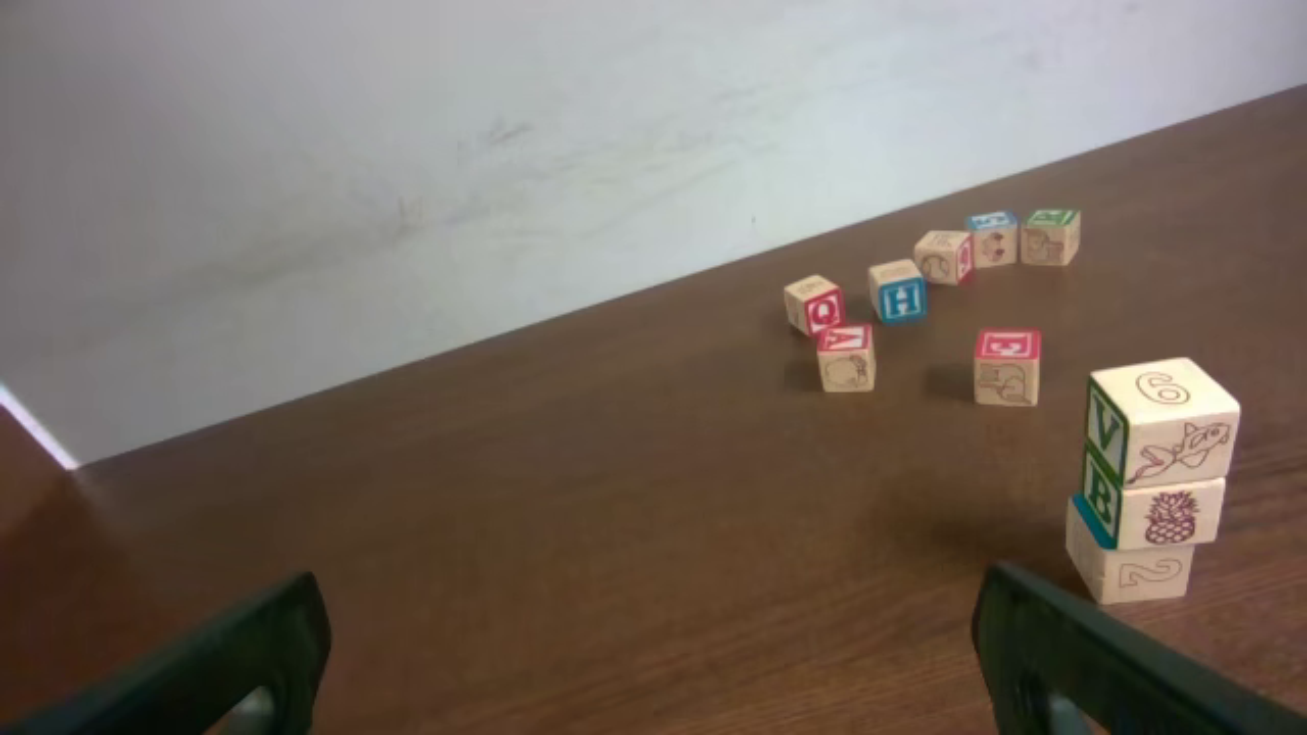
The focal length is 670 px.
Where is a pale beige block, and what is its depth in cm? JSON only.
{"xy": [942, 252], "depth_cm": 47.1}
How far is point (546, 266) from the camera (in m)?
0.605
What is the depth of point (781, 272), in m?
0.579
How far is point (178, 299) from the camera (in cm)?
57.7
